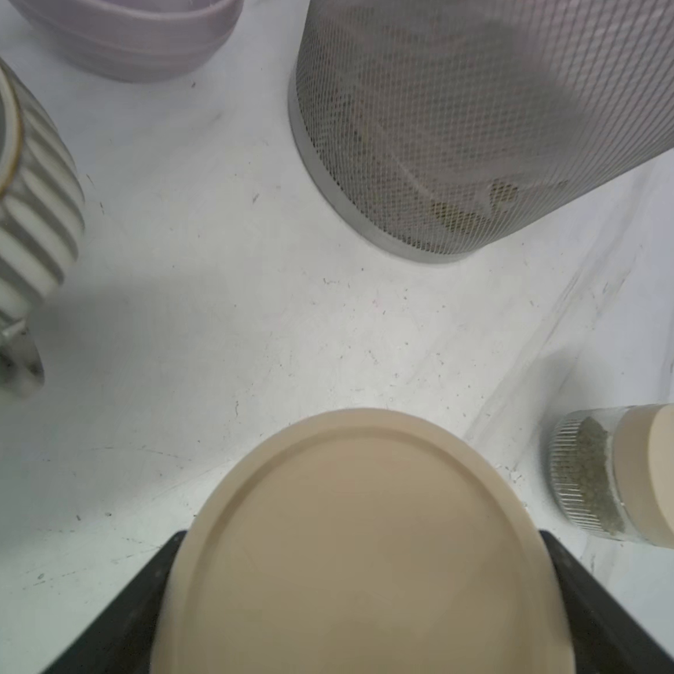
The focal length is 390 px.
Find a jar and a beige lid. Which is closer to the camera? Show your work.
Jar: at (635, 467), depth ≈ 22.6 cm
Beige lid: at (365, 559), depth ≈ 8.3 cm
Comparison: 8.3 < 22.6
Closer: beige lid
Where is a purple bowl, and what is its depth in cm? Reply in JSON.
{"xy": [129, 28], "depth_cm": 16.5}
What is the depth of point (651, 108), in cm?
14.3
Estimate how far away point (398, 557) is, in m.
0.084
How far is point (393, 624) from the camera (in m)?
0.081
